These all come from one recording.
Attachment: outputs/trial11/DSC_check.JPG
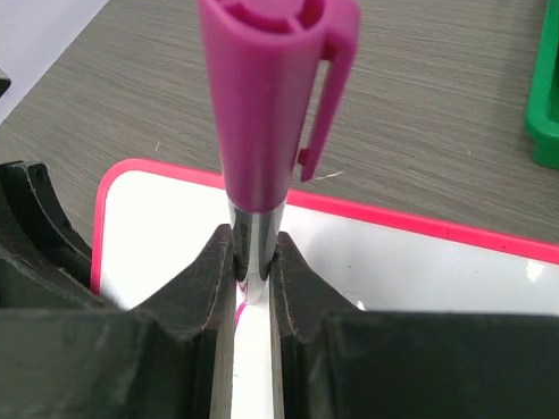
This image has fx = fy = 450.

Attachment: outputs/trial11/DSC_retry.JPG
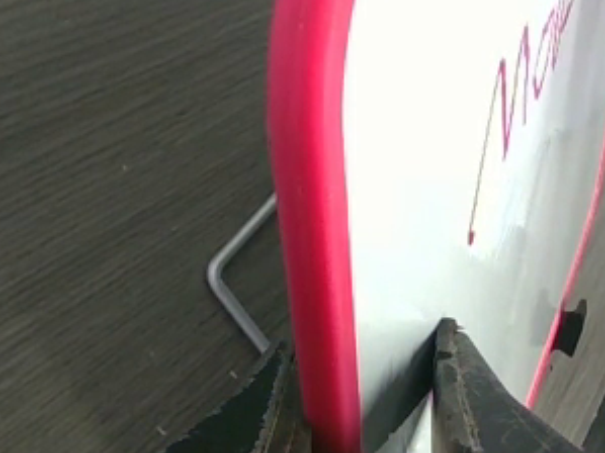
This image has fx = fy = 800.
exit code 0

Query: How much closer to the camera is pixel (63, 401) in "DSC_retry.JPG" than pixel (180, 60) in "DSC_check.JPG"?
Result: 0.273 meters
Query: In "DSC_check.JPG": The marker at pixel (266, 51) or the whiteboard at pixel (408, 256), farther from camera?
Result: the whiteboard
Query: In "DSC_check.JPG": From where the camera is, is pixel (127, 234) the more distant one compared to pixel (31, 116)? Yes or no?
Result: no
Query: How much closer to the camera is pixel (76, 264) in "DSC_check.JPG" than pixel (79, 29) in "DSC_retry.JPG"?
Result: 0.037 meters
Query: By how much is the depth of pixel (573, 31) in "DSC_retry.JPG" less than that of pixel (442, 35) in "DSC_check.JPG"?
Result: 0.203 meters
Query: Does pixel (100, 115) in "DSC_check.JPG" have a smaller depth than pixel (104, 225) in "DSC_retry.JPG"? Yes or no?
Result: no
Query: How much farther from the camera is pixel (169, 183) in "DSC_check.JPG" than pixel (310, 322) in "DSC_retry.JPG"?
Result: 0.108 meters
